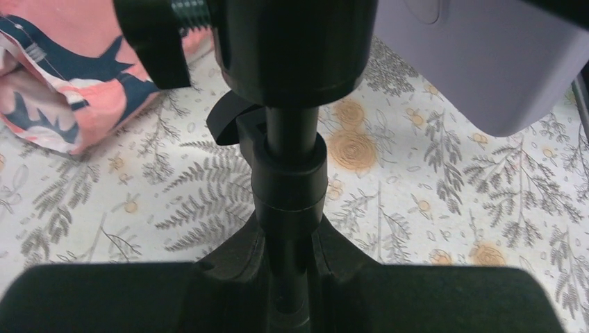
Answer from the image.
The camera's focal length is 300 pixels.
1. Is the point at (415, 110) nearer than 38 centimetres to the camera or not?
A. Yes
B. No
A
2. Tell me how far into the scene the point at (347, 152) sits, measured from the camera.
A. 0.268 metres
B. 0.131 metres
A
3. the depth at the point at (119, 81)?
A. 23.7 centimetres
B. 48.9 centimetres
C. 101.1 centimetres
A
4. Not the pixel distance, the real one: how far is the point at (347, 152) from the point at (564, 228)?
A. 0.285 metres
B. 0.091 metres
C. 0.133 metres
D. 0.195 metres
D
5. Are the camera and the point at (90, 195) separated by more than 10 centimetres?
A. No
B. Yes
B
